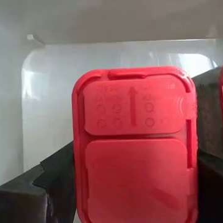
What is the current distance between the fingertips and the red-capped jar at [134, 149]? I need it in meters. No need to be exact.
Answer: Looks like 0.04m.
